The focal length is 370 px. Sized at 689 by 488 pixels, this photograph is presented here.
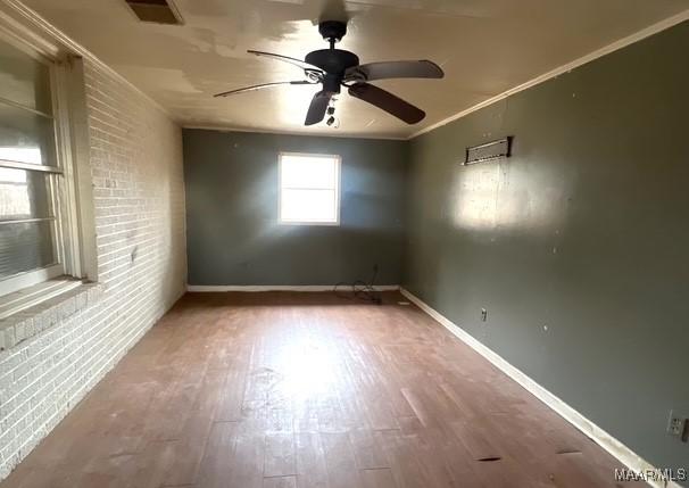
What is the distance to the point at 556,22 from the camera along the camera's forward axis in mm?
1795

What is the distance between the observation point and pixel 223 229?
5.07 meters

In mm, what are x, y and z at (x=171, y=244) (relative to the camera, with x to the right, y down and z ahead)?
(-2048, 0, 4355)

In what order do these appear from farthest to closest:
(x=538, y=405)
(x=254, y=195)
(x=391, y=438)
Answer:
(x=254, y=195)
(x=538, y=405)
(x=391, y=438)

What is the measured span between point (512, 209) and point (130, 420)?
2.99 meters

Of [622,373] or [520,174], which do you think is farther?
[520,174]

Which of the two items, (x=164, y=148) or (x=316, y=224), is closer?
(x=164, y=148)

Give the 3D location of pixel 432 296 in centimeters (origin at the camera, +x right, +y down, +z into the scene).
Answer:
(105, 62, 438)

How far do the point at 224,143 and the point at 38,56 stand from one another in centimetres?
277

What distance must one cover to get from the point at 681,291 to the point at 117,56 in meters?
3.42

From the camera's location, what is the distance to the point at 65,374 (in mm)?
2170

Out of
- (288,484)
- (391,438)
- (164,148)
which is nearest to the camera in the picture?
(288,484)

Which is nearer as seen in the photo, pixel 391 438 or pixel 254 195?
pixel 391 438

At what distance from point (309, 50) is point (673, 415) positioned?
269 cm

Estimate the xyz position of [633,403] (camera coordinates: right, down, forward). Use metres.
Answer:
(1.50, 0.82, 1.91)

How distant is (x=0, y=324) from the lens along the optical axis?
1.64 metres

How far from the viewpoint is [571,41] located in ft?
6.57

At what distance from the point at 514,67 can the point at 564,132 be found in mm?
539

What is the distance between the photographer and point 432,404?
7.98 feet

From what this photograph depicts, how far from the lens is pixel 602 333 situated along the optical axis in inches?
82.6

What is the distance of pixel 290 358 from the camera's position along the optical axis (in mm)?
3072

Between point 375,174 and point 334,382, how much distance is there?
10.9 feet

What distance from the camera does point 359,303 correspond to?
15.8ft
